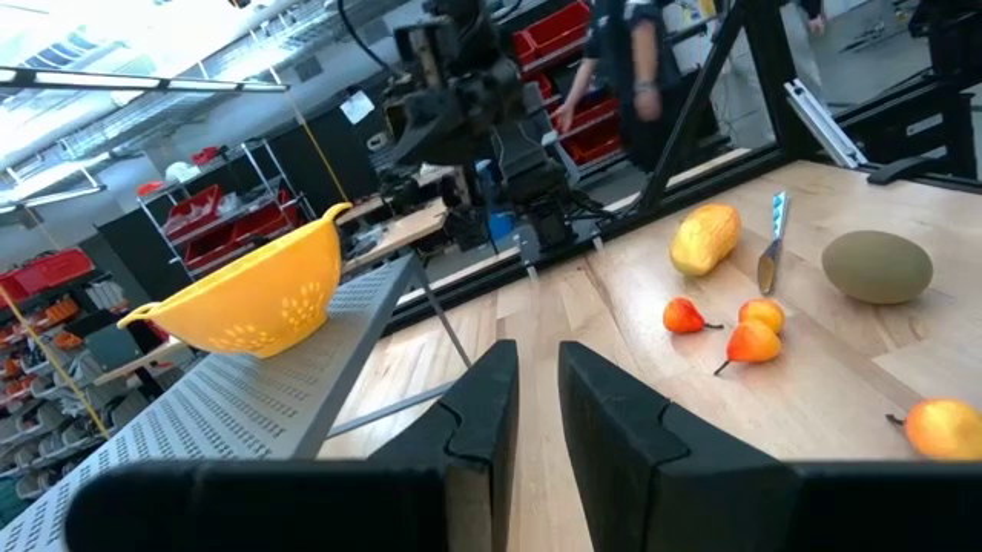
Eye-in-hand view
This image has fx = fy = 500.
To be horizontally centred in the wrist-camera photo, does the olive-green oval fruit at (878, 266) need to move right or left?
Answer: Left
Someone wants to drag the yellow colander to the olive-green oval fruit at (878, 266). Do they drag it right or left in the picture?
Answer: Right
So in this shot, is the small red-orange toy pear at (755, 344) right or left of the yellow colander?
Answer: Right
Would the fingertips end up short of the olive-green oval fruit at (878, 266) if the gripper moved forward exactly 120 millimetres? Write 1 for yes and 0 for no.
Answer: 1
